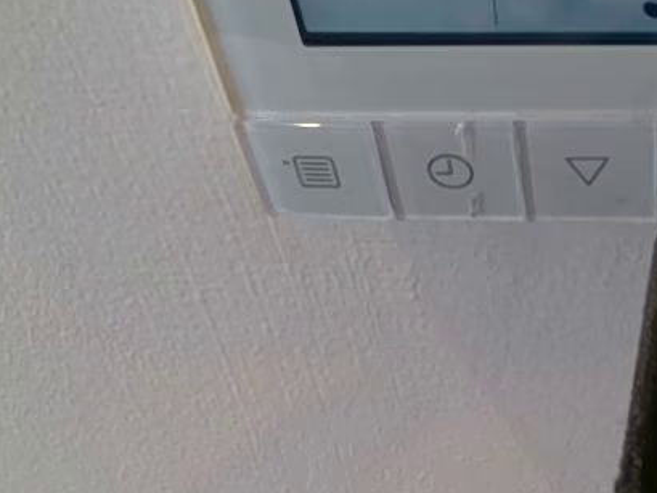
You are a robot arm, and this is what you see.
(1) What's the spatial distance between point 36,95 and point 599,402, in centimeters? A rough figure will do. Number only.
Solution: 9
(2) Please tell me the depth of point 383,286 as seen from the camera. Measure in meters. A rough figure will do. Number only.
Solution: 0.15
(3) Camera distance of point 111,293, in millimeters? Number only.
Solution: 161
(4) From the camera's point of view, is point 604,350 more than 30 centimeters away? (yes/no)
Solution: No
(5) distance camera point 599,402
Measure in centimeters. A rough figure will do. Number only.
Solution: 16
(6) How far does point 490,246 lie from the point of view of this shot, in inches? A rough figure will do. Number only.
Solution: 6
